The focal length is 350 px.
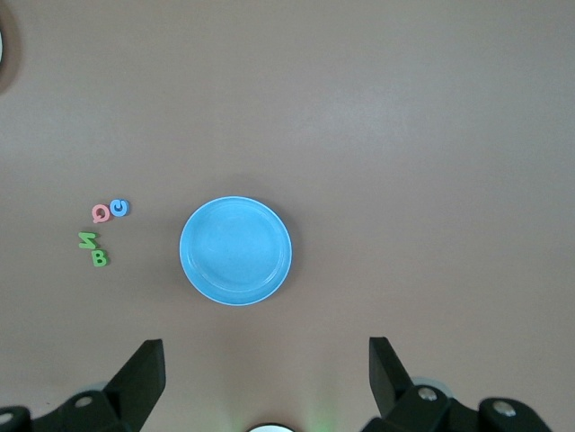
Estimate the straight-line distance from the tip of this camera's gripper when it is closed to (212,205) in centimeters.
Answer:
46.5

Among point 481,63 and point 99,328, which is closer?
point 481,63

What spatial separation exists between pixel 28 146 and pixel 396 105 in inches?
25.86

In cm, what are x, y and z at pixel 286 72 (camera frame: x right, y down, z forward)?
(-0.6, -24.4, 58.3)

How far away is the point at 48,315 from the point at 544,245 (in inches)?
36.97

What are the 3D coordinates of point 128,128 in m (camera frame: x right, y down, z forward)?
(-0.283, -0.157, 0.609)

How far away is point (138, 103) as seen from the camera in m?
0.602

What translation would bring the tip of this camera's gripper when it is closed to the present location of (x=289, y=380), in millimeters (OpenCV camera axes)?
(11, 257, 510)

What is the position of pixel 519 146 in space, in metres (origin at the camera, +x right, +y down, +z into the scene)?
(0.391, -0.121, 0.585)

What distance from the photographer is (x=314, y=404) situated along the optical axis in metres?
0.680

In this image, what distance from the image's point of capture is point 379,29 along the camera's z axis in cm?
56.6

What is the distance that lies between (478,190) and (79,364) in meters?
0.827

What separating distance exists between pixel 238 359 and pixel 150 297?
8.14 inches

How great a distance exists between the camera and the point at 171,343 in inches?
26.48

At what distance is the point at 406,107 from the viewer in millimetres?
584

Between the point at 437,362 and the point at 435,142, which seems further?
the point at 437,362

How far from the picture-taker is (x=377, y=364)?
0.136m

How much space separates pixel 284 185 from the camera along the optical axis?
0.614m

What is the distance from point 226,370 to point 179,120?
478 mm

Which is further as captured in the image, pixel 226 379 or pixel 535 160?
pixel 226 379

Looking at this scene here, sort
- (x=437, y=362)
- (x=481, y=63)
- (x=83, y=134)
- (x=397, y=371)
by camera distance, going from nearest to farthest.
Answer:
(x=397, y=371), (x=481, y=63), (x=83, y=134), (x=437, y=362)

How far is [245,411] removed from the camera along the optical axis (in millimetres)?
690

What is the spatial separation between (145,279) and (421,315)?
0.521 m

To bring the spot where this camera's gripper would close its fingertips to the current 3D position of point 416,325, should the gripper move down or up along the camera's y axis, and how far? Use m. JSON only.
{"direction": "down", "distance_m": 0.141}

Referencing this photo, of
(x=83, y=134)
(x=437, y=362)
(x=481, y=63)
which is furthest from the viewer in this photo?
(x=437, y=362)

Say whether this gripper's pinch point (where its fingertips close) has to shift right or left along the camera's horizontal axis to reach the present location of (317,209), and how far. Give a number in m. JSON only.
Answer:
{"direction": "right", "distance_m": 0.061}

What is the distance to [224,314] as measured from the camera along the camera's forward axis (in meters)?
0.658
